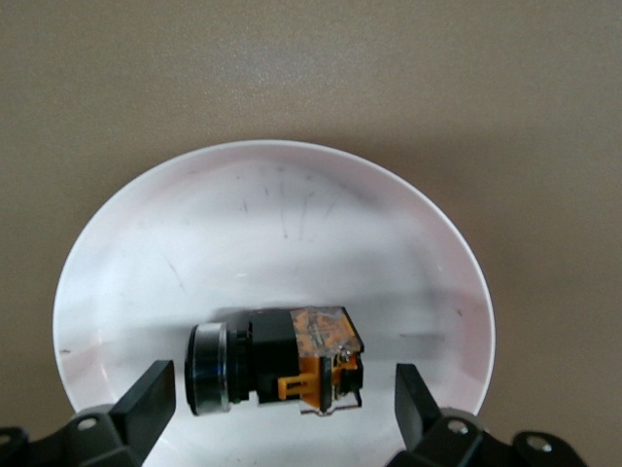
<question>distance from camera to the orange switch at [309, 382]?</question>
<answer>~5.6 inches</answer>
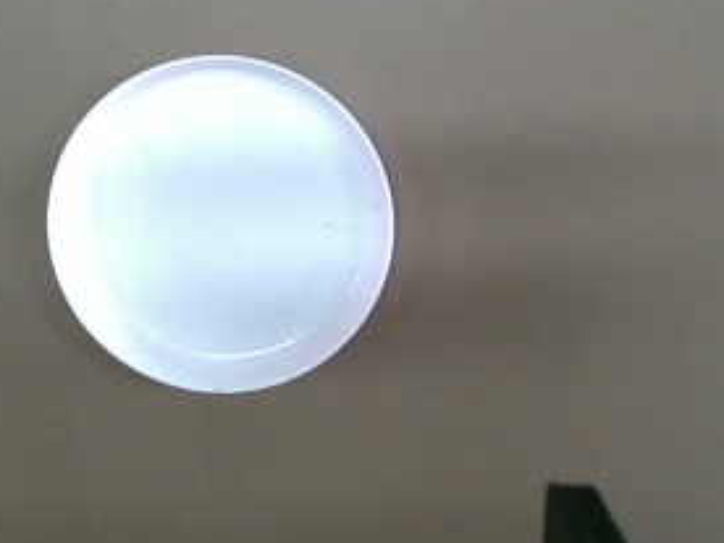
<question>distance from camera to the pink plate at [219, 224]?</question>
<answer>~21.9 inches</answer>
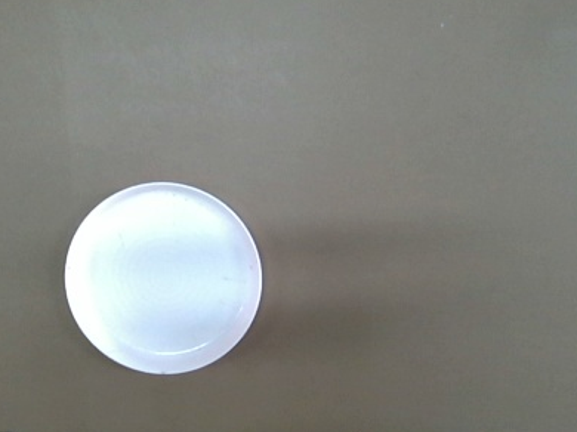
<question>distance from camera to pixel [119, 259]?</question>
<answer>~21.0 inches</answer>
